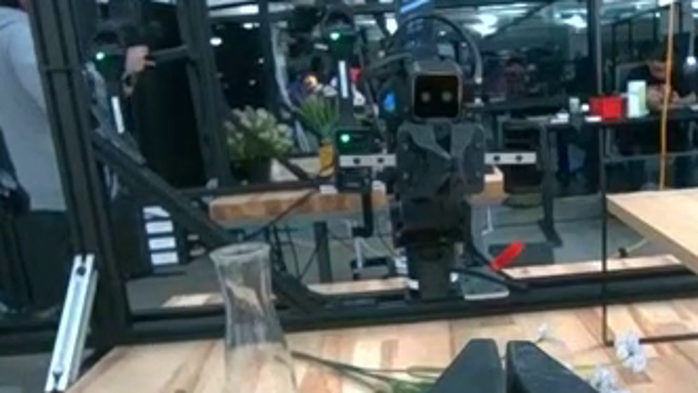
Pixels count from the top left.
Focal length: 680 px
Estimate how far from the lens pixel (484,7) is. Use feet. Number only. 14.8
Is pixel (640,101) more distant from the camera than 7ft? yes
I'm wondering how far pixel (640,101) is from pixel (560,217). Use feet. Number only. 2.9
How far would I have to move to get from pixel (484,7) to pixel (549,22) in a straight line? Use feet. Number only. 1.4
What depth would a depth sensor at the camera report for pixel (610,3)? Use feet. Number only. 14.3
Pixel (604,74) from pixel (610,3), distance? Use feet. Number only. 1.5
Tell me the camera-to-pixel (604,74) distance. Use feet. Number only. 14.4
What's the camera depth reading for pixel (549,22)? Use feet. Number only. 14.6
